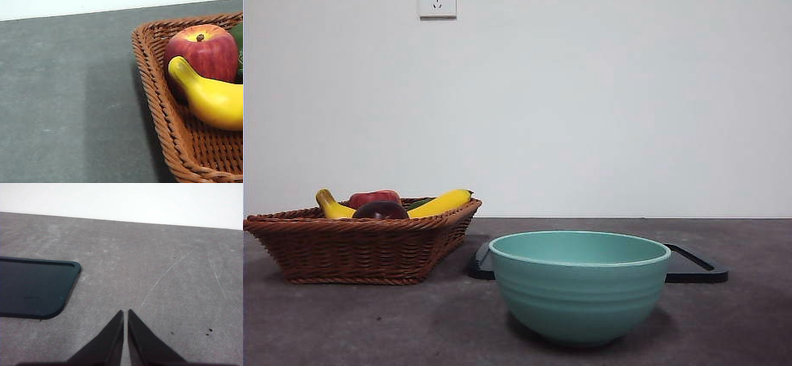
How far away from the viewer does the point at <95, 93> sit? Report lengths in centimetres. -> 42.8 cm
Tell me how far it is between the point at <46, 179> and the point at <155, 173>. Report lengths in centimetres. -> 9.2 cm
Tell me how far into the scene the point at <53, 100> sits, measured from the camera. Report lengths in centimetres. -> 41.9 cm
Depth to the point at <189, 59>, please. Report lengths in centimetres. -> 33.9 cm
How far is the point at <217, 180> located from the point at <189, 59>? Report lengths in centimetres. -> 15.1 cm
